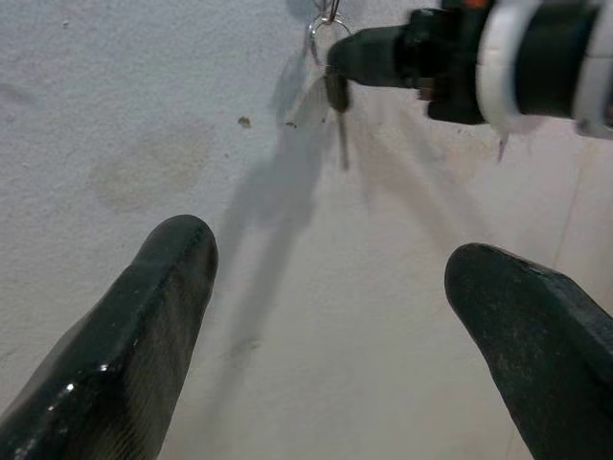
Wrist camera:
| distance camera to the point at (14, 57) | 0.185 metres |
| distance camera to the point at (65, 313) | 0.240 metres |
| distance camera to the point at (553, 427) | 0.067 metres |
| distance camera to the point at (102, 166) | 0.219 metres |
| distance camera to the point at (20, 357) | 0.237 metres |
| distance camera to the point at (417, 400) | 0.479 metres |
